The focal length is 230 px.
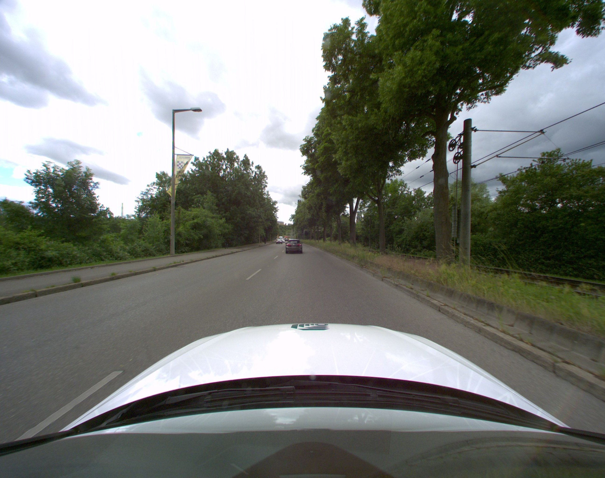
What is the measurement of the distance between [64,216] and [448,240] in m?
18.9

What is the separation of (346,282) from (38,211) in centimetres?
1726

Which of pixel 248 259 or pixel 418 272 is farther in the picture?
pixel 248 259

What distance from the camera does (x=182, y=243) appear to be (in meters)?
20.3

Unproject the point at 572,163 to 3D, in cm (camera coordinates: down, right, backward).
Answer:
(-522, 1912, -1627)

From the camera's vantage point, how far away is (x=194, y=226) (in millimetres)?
22703

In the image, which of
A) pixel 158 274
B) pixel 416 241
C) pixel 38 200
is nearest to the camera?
pixel 158 274

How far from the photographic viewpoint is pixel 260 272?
33.2 ft

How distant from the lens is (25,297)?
5.78 m

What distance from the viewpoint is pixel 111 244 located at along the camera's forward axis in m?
13.0

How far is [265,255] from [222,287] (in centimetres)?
1377

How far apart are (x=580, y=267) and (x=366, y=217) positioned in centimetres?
4185

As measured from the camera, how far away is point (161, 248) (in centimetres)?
1815

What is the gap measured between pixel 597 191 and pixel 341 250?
16.6 meters

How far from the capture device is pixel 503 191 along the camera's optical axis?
2152cm

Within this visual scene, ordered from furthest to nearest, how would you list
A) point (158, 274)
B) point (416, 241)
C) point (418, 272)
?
point (416, 241)
point (158, 274)
point (418, 272)

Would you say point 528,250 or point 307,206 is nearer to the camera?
point 528,250

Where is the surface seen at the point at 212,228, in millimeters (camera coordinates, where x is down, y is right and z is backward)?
(-1000, -9971, -24061)

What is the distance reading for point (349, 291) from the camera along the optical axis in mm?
6414

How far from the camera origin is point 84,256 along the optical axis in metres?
11.6

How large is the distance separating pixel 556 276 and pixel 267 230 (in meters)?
70.9

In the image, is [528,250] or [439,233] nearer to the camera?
[439,233]

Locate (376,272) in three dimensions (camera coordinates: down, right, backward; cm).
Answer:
(127, 259, -838)
